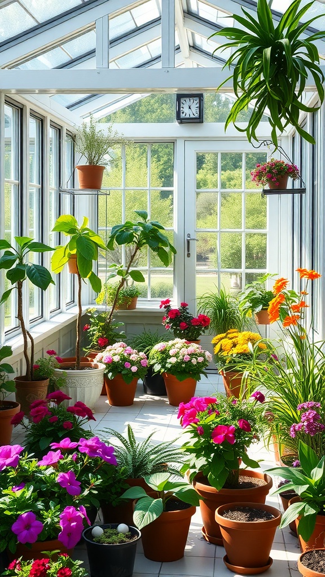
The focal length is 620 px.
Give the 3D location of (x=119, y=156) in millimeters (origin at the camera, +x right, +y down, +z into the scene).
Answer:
(-485, -1501, 7066)

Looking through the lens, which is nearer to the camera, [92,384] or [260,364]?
[260,364]

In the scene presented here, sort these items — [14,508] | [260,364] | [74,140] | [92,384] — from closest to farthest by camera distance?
1. [14,508]
2. [260,364]
3. [92,384]
4. [74,140]

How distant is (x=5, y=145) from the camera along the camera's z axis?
4.86 meters

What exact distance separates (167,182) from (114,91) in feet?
9.53

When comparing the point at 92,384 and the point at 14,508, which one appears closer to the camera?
the point at 14,508

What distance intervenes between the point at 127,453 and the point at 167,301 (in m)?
3.13

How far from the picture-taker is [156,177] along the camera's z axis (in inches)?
277

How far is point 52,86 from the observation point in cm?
412

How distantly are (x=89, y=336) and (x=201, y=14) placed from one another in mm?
3434

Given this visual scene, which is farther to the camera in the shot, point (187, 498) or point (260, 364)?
point (260, 364)

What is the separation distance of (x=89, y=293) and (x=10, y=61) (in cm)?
347

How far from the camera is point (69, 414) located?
3.24m

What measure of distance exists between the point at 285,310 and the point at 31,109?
290 cm

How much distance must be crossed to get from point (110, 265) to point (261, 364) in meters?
3.65

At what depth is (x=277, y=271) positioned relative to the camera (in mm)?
6875

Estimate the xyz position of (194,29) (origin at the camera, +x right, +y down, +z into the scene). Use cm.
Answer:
(25, -199, 474)

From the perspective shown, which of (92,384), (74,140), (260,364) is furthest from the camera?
(74,140)

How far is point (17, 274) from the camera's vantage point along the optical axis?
4.05 meters

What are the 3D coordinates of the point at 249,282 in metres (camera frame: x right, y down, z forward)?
(0.97, -0.07, 6.93)

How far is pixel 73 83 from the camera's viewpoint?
4.10 meters

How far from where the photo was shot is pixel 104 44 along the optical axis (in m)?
4.10

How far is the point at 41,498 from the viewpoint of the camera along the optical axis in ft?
8.16
